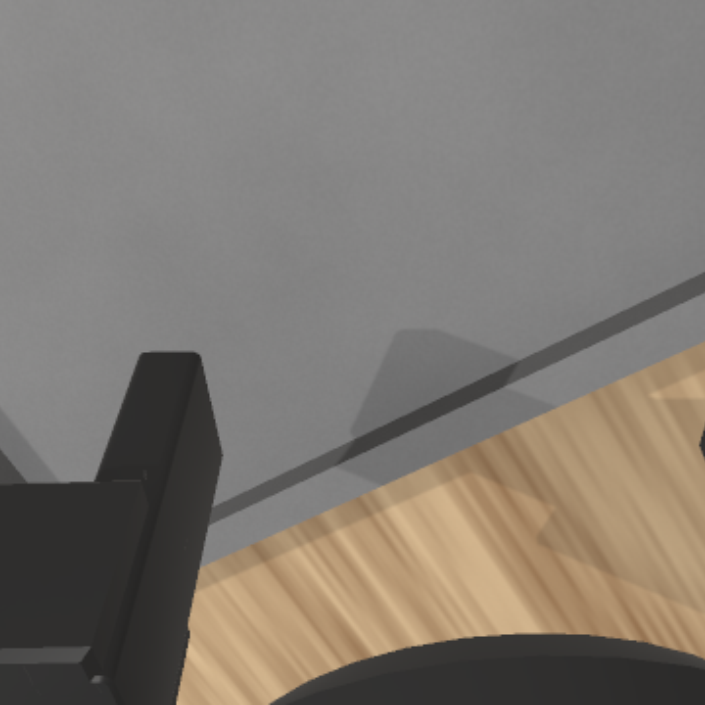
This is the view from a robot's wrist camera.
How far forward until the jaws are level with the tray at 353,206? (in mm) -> 24 millimeters
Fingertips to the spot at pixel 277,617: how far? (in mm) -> 75 millimeters
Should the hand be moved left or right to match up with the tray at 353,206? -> Left
